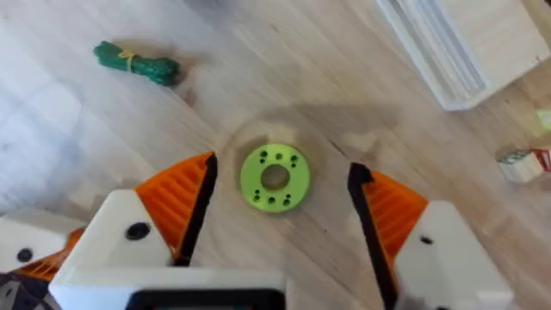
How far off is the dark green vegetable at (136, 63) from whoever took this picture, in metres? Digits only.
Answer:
0.384
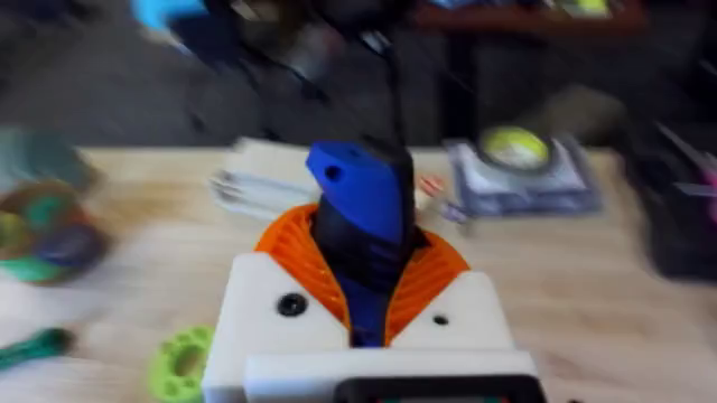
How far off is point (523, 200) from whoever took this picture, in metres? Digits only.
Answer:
0.565
